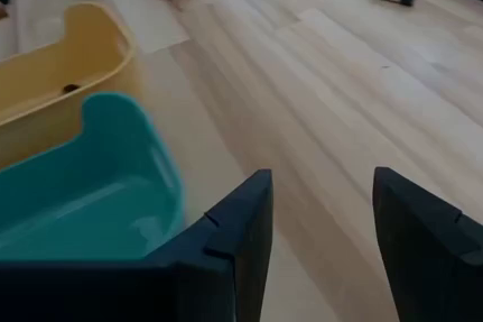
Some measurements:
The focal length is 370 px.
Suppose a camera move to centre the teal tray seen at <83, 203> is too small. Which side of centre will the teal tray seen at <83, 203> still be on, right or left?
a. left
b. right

a

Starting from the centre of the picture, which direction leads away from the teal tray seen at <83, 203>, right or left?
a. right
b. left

a

